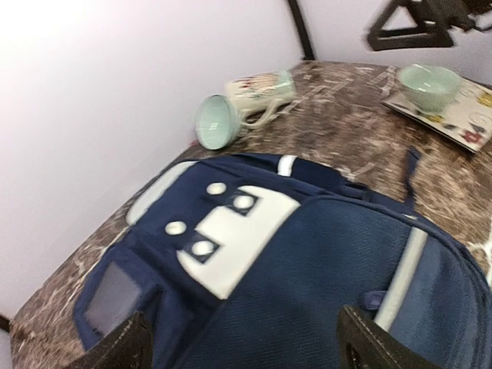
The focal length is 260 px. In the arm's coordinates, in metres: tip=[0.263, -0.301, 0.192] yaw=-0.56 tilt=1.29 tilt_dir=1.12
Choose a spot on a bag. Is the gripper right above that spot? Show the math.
Bag: at (250, 249)
Going straight down, the gripper lands at: (286, 357)
Offset right in the image ≈ -0.020 m
Offset up in the image ≈ 0.088 m
Image right, in the arm's axes = (cos(yaw), sin(yaw)) = (cos(-0.56), sin(-0.56)) = (0.847, -0.531)
Image up, in the arm's axes = (-sin(yaw), cos(yaw)) = (0.531, 0.847)
Move = offset right * image right + offset up * image up = -0.020 * (0.847, -0.531) + 0.088 * (0.531, 0.847) = (0.030, 0.085) m
New position = tip + move = (0.263, -0.301) + (0.030, 0.085) = (0.293, -0.216) m
Length of the move = sqrt(0.030^2 + 0.085^2) = 0.090 m
Lined up (within 0.02 m)? 0.090 >= 0.02, so no
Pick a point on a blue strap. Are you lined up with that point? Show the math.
Blue strap: at (413, 155)
Going straight down, the gripper lands at: (286, 357)
Offset right in the image ≈ 0.211 m
Offset up in the image ≈ 0.248 m
Image right, in the arm's axes = (cos(yaw), sin(yaw)) = (cos(-0.56), sin(-0.56)) = (0.847, -0.531)
Image up, in the arm's axes = (-sin(yaw), cos(yaw)) = (0.531, 0.847)
Move = offset right * image right + offset up * image up = 0.211 * (0.847, -0.531) + 0.248 * (0.531, 0.847) = (0.310, 0.098) m
New position = tip + move = (0.263, -0.301) + (0.310, 0.098) = (0.573, -0.203) m
Length of the move = sqrt(0.310^2 + 0.098^2) = 0.325 m
Lined up (within 0.02 m)? 0.325 >= 0.02, so no
